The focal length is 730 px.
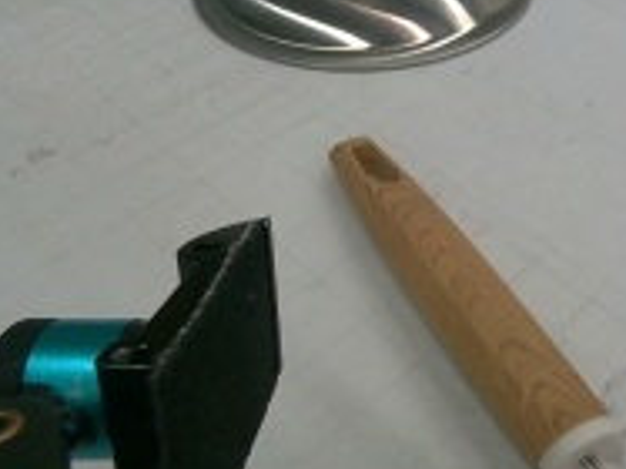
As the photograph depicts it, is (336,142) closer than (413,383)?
No

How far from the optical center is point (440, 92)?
0.863 feet

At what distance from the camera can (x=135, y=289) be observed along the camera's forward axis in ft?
0.701

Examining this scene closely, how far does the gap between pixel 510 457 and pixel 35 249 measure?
0.150 m

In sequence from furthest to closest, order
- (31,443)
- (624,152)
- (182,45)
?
(182,45) > (624,152) > (31,443)

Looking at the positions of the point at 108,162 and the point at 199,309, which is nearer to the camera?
the point at 199,309

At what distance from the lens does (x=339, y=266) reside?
0.211m

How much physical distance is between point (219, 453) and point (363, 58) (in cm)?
21.4

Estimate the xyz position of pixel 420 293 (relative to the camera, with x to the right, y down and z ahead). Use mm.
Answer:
(28, 15, 186)

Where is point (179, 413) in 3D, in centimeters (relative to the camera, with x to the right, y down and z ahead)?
(-1.2, 1.7, 7.3)

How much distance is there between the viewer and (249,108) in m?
0.265

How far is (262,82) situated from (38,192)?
86 mm

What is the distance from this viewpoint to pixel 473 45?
0.279 metres

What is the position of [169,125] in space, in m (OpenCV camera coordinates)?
(-0.048, -0.038, 0.263)

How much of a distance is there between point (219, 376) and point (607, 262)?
0.497 feet

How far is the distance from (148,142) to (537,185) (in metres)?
0.131

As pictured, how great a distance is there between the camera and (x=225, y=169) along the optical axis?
24.4 cm

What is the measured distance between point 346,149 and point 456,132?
45 millimetres

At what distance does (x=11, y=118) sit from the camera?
0.274m

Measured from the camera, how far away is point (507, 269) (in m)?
0.203

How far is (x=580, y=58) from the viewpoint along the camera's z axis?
27.1 cm

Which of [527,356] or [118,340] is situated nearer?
[118,340]

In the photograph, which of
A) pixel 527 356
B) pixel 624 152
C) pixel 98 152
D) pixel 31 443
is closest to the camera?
pixel 31 443
